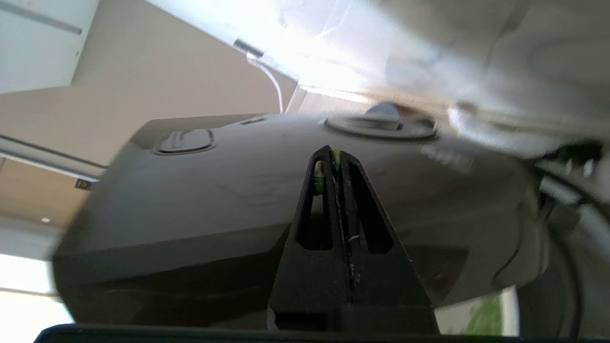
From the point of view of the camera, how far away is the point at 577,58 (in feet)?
0.821

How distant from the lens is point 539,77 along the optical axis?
0.987 ft

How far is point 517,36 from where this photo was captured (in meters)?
0.263

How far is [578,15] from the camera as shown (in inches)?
8.42

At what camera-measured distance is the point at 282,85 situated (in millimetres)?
1176

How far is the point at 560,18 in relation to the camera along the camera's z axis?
224mm

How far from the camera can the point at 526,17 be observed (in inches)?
9.38
